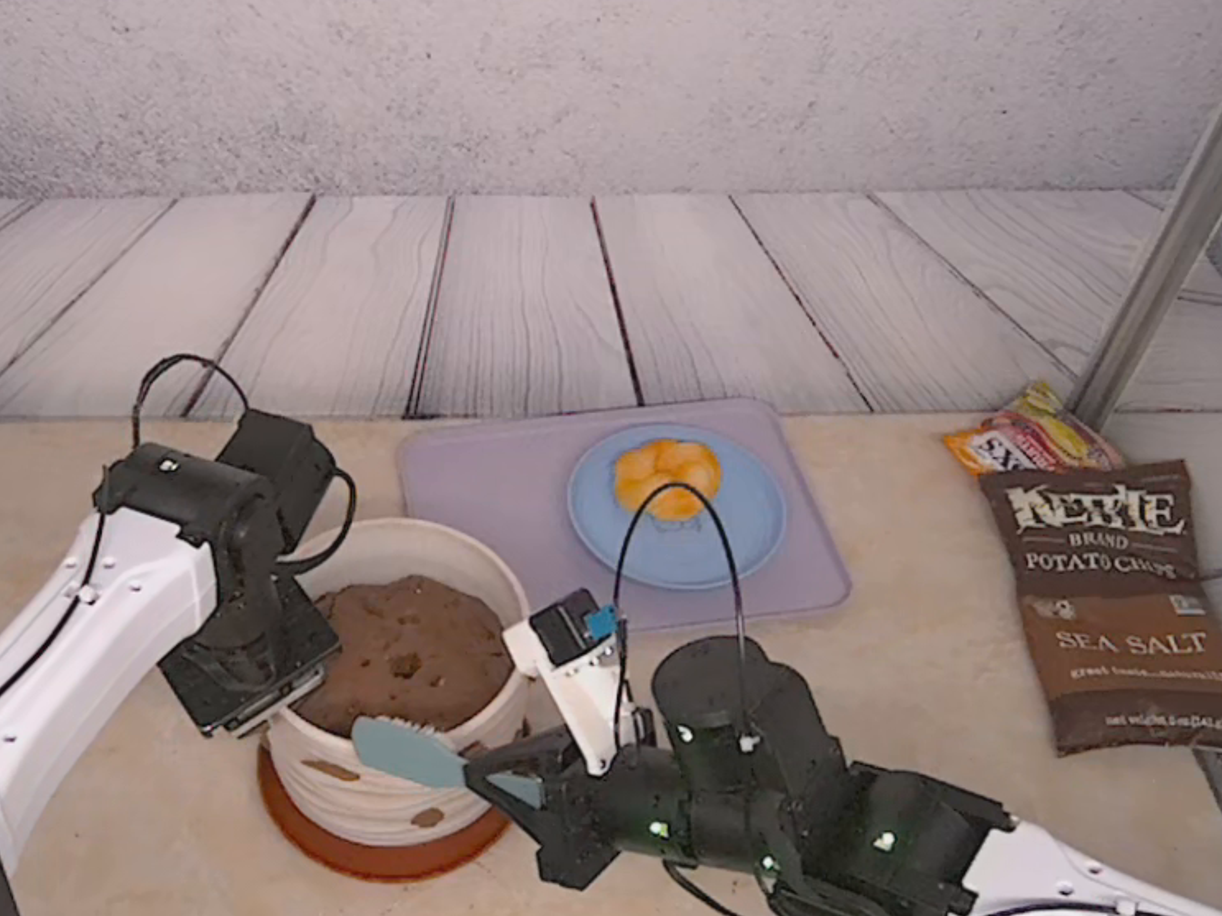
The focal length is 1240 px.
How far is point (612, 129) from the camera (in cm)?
102.9
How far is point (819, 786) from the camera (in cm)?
58.1
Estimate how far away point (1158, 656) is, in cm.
102.7
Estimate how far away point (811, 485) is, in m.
1.178
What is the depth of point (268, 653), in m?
0.725
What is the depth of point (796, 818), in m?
0.567
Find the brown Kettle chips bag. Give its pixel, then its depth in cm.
(1127, 655), 102.8 cm
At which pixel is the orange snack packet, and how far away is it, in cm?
(1033, 434), 117.3 cm
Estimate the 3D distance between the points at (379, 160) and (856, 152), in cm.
40.2
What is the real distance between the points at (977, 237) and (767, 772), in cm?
73.9
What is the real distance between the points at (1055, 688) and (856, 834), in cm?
55.6
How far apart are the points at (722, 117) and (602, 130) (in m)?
0.099
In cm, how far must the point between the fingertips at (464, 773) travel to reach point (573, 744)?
10.1
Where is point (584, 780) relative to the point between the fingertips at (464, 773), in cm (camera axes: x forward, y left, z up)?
-8.4, -6.1, 1.4
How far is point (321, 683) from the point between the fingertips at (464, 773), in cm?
10.9
